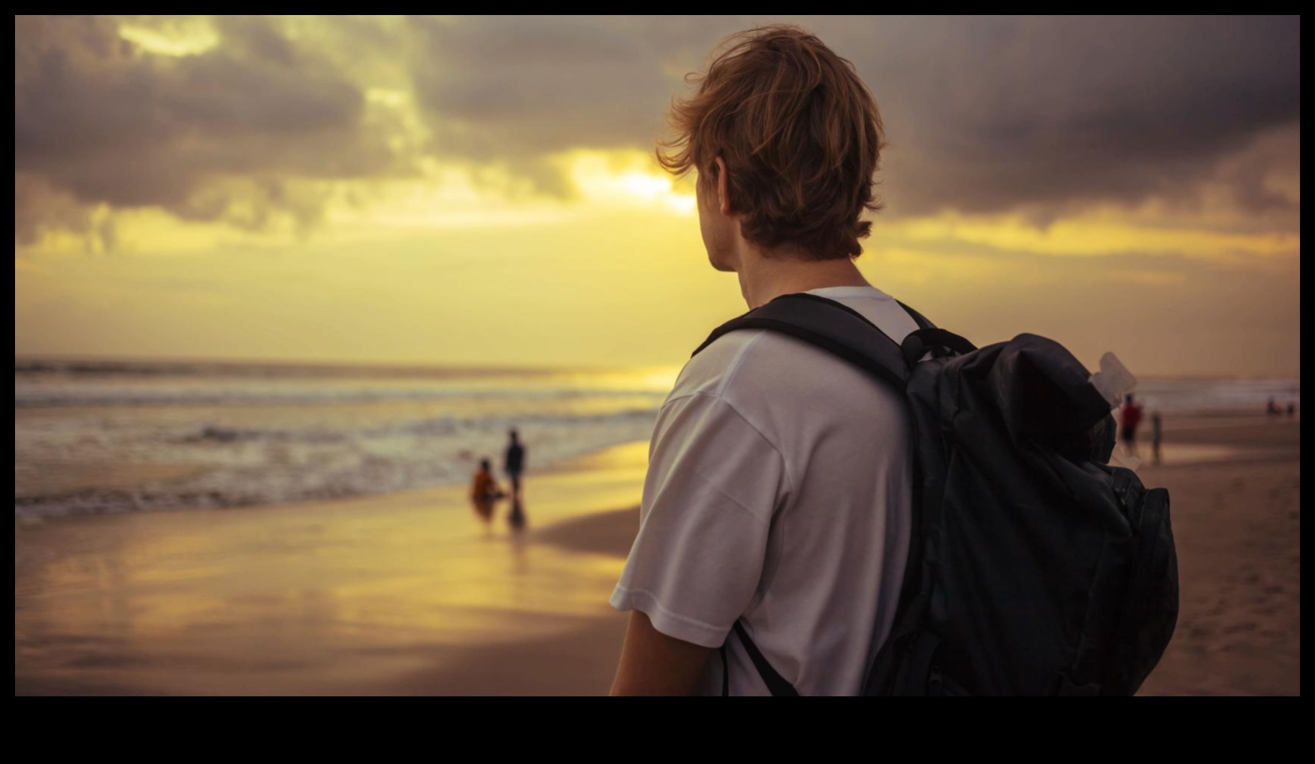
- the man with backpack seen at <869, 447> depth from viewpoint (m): 1.22
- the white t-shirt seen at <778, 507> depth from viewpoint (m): 1.21
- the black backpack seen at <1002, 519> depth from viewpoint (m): 1.20
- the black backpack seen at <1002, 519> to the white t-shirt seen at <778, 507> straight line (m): 0.21
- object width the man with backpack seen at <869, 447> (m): 0.49
